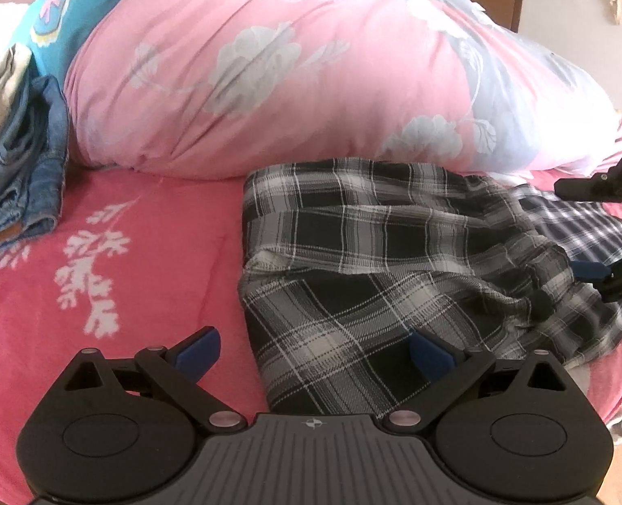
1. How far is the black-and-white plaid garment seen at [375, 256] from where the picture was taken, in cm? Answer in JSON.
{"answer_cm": 20.6}
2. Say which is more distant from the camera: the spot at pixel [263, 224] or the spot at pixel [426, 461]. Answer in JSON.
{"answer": "spot at pixel [263, 224]"}
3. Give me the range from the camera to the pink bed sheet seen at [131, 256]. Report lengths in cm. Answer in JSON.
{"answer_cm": 21.6}
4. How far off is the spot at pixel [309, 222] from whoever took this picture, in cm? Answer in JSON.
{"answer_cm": 20.5}
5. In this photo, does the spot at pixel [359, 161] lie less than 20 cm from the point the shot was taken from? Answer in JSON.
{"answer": false}
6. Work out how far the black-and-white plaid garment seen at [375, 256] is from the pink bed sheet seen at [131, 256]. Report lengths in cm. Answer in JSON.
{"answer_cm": 18.8}
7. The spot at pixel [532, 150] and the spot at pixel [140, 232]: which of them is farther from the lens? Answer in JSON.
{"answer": "spot at pixel [532, 150]"}
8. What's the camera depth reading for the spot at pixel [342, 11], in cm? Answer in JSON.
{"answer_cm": 25.2}
